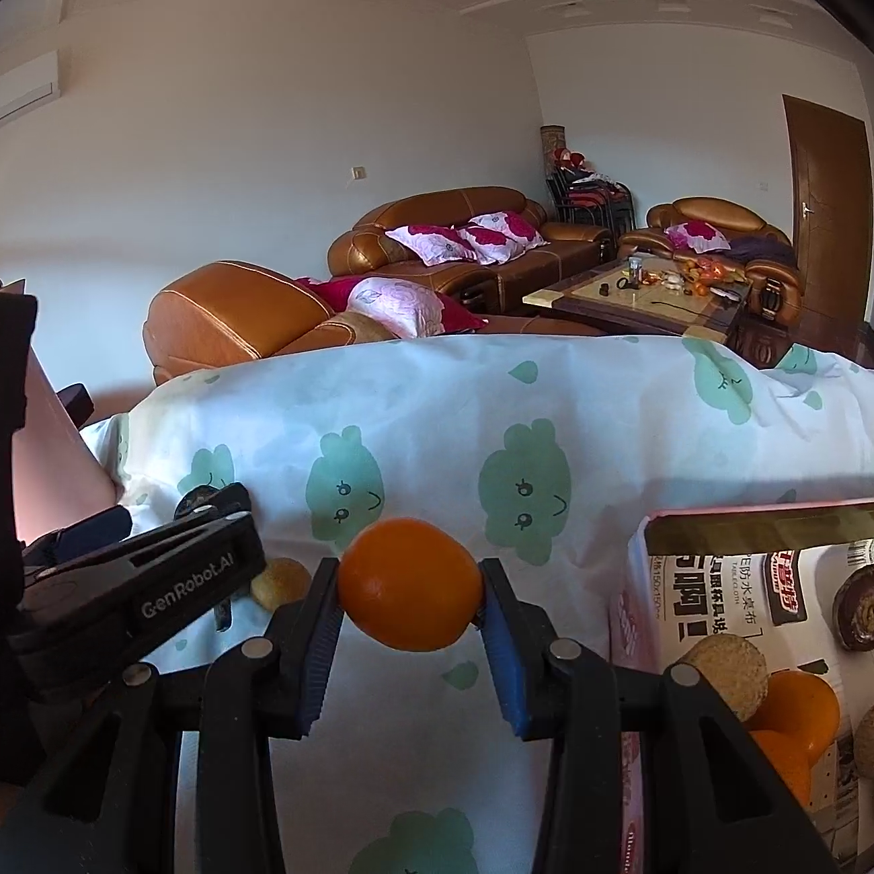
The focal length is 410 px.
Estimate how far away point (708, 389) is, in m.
0.162
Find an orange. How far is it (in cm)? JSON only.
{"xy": [411, 587], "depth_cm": 9.8}
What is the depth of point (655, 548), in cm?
13.8
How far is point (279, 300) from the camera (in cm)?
102.6
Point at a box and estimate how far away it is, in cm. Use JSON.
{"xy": [710, 535], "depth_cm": 12.7}
